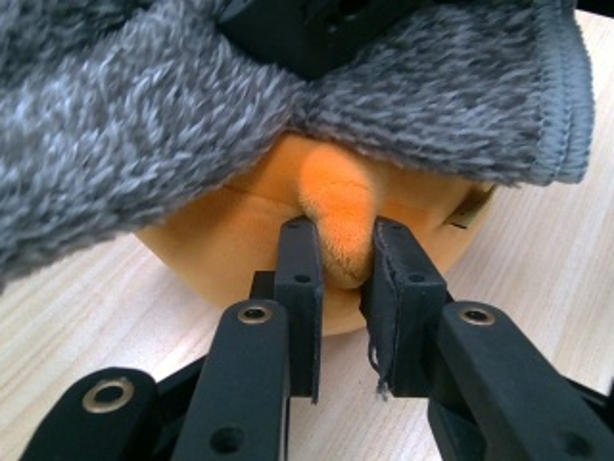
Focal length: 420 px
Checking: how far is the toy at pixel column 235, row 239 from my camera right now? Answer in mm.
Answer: 103 millimeters
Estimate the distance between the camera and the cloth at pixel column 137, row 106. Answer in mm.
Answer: 79 millimeters
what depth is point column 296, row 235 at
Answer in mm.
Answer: 91 millimeters
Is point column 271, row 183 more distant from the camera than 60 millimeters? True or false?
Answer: True
